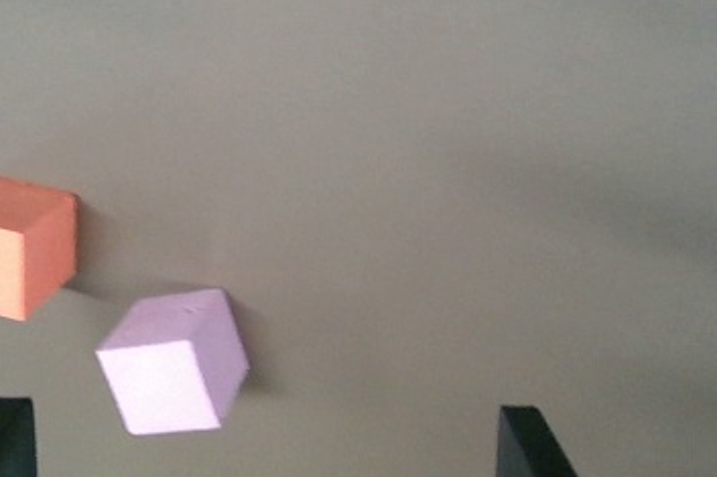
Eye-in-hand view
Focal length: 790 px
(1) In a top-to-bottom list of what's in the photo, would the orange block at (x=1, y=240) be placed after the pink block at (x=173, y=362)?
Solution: no
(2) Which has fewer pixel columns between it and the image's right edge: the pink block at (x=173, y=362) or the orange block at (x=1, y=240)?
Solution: the pink block
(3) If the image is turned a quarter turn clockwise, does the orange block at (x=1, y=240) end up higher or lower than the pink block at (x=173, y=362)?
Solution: higher
